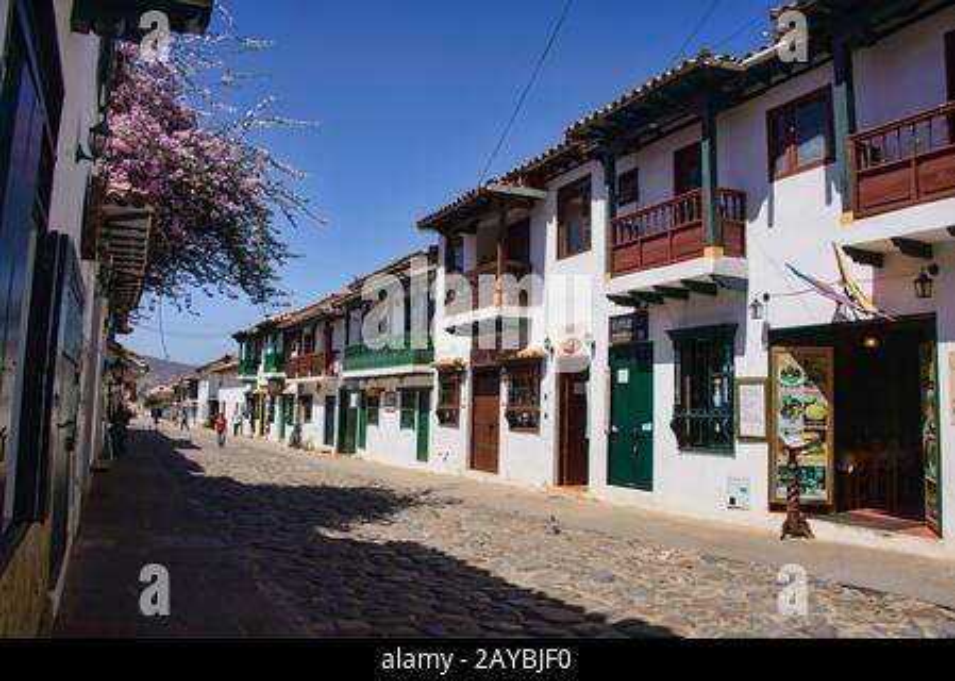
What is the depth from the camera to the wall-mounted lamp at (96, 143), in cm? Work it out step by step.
Edges: (102, 119), (102, 158)
Physical size parallel to the image plane ~ 30.9 cm
Apparent size = 158 - 119 = 39 px
Focal length ~ 840 px
Depth = focal length * physical size / apparent size = 840 * 30.9 / 39 = 665.5 cm
